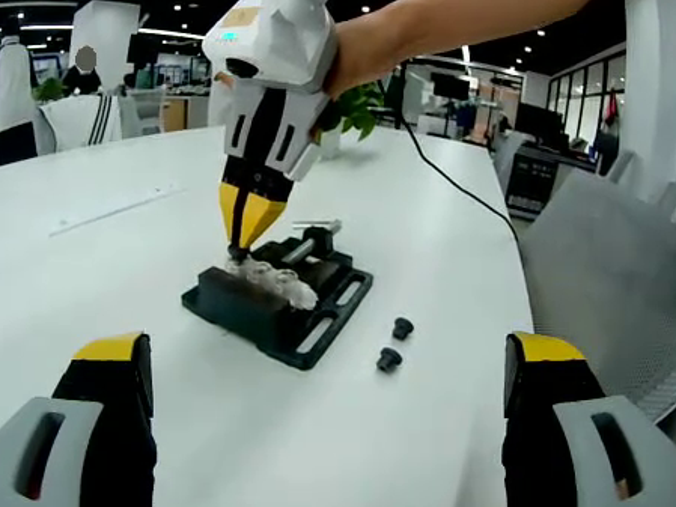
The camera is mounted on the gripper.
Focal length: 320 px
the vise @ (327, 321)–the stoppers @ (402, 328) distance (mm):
68
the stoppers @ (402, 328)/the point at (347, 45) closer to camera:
point at (347, 45)
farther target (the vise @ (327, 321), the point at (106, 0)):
point at (106, 0)
